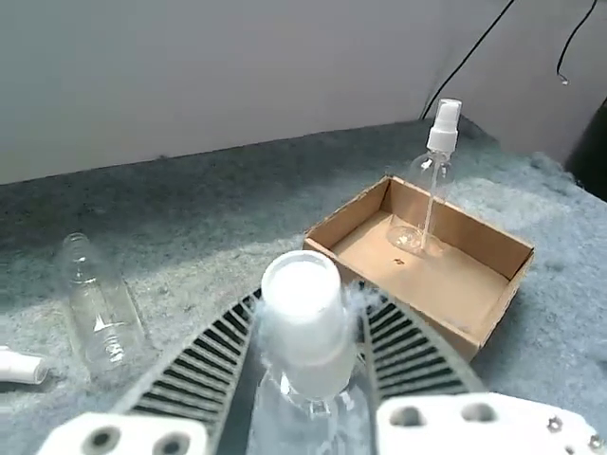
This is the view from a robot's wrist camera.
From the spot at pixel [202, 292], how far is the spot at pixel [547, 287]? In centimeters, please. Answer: 32.5 cm
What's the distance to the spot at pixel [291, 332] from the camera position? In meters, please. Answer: 0.112 m
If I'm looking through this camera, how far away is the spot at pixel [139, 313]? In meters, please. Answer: 0.319 m
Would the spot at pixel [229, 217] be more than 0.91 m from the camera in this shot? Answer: No
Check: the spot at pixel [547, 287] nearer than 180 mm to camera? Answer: No
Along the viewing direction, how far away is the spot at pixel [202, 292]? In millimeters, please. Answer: 343 mm
